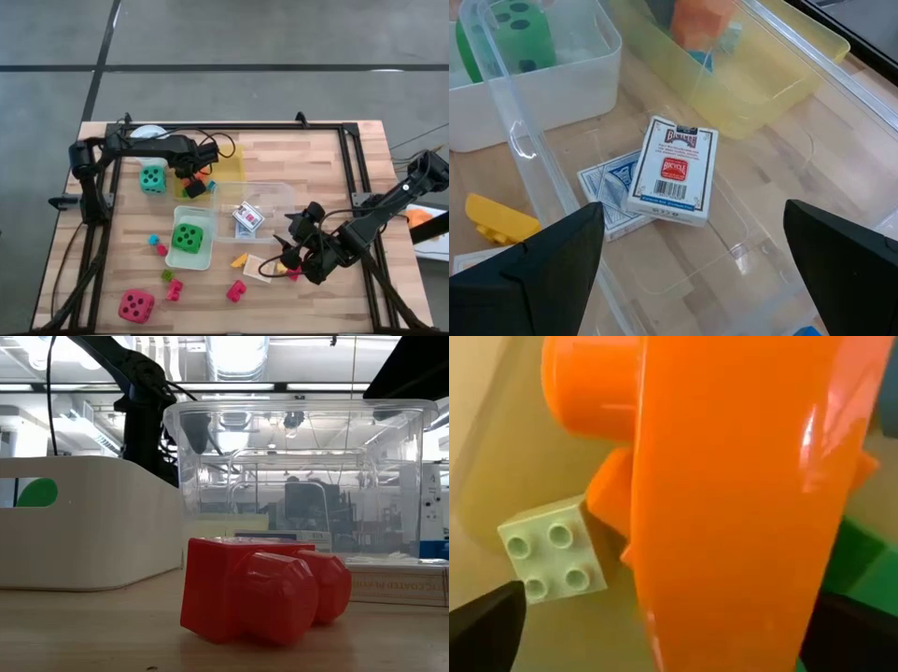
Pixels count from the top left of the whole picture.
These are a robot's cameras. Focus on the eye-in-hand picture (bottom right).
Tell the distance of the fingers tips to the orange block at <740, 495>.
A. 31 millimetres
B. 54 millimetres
B
